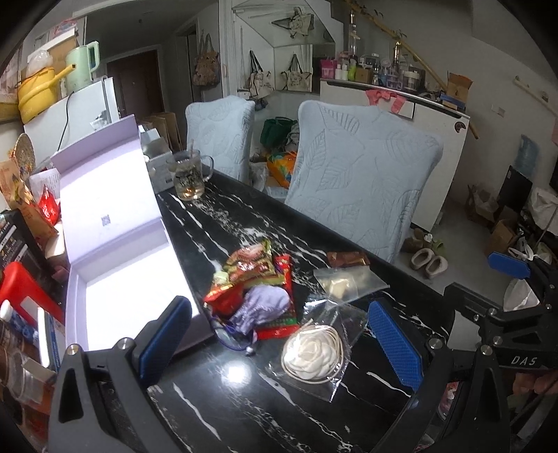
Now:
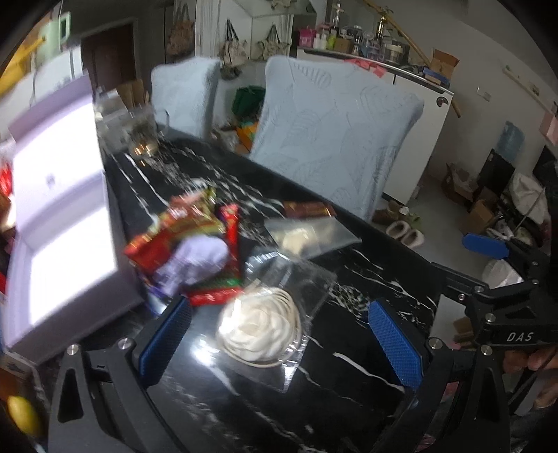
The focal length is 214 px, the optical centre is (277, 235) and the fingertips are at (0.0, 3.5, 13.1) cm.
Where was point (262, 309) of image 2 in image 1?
[316, 341]
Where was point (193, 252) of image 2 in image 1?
[263, 299]
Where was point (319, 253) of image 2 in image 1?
[358, 297]
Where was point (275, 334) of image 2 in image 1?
[325, 359]
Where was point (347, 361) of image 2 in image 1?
[376, 378]
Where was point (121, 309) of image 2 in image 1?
[195, 342]
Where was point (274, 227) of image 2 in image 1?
[322, 276]
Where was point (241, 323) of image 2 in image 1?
[300, 352]
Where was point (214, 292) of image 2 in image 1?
[279, 329]
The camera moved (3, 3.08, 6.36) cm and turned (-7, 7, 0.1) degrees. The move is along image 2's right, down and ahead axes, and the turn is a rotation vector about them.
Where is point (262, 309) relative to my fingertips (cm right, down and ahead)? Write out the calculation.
Match in image 1: (316, 341)
Lens distortion: too large to triangulate
Depth by eye ≈ 18.0 cm
Right of the camera ≈ -1.4 cm
Down from the camera ≈ 6.5 cm
Offset = (right, down, depth) - fingertips = (-1.4, 6.5, 18.0) - (0.0, 3.5, 13.1) = (-1.4, 3.0, 4.9) cm
Would the fingertips close on that exact spot? no
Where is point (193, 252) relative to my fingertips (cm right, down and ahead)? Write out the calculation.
Match in image 1: (263, 299)
Lens distortion: too large to triangulate
Depth by eye ≈ 18.2 cm
Right of the camera ≈ -7.6 cm
Down from the camera ≈ 1.5 cm
Offset = (right, down, depth) - fingertips = (-7.6, 1.5, 18.2) - (0.0, 3.5, 13.1) = (-7.6, -2.0, 5.1) cm
Would the fingertips close on that exact spot? no
